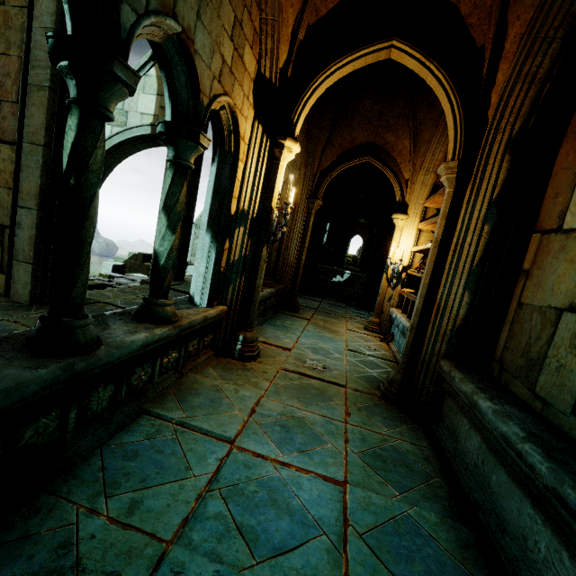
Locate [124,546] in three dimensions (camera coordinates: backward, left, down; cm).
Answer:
(-157, 89, 141)

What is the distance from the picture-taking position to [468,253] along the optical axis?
3.43 meters

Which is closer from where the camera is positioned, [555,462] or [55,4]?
[555,462]

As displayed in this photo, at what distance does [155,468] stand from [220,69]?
3511mm

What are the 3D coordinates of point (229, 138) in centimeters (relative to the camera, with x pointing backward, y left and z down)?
(-344, 69, -179)

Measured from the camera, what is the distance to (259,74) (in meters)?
3.59

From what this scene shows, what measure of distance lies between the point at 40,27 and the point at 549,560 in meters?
7.84

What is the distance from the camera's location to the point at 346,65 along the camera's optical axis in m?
3.80

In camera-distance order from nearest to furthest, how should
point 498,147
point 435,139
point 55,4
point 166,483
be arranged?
point 166,483, point 498,147, point 55,4, point 435,139

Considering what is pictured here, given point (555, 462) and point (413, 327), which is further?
point (413, 327)

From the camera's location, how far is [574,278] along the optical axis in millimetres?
2418

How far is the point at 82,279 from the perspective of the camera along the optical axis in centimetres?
192

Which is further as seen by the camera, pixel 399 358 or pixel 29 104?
pixel 399 358

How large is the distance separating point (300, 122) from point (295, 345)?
3.73 meters

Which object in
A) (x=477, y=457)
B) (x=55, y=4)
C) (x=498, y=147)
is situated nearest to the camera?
(x=477, y=457)

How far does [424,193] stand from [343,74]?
4.10 m

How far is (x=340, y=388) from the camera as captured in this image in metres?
4.08

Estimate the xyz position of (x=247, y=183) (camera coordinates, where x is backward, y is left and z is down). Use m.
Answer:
(-3.89, 0.54, -1.42)

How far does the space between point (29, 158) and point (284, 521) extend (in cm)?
587

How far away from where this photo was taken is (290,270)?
320 inches

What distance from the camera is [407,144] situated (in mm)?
7184

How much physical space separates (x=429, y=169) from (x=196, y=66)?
606 centimetres

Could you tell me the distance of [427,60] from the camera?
3555 mm
